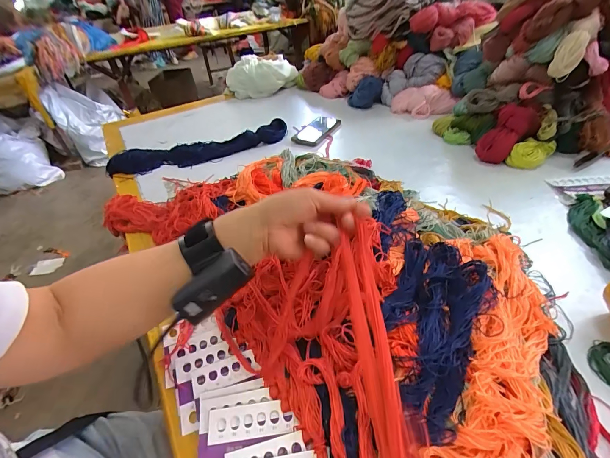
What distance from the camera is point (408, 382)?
1.016 ft

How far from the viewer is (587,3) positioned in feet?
1.914

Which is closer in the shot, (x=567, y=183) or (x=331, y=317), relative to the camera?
(x=331, y=317)

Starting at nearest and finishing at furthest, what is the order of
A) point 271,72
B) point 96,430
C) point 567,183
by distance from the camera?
point 96,430, point 567,183, point 271,72

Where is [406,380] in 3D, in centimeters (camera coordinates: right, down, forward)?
(9.9, 14.8, 31.1)

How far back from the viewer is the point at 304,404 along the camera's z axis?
31.1 cm

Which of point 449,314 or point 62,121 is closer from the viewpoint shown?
point 449,314

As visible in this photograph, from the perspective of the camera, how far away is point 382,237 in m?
0.412

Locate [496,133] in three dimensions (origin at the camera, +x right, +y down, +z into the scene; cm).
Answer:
(39.4, -19.7, 65.2)

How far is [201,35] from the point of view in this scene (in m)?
2.172

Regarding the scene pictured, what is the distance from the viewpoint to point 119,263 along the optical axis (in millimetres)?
309

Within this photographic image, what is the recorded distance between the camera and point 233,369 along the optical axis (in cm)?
37.0

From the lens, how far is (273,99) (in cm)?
110.1

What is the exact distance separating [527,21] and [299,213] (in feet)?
2.309

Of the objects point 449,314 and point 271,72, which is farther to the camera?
point 271,72

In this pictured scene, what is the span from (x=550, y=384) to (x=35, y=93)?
116.53 inches

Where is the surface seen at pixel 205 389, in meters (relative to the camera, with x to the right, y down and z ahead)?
(-0.111, 0.178, 0.352)

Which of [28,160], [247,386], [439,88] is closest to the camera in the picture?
[247,386]

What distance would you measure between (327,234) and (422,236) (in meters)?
0.188

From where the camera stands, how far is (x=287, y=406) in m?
0.327

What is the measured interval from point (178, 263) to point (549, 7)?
0.777 m

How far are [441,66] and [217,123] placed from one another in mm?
770

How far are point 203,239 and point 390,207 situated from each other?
27.7 cm
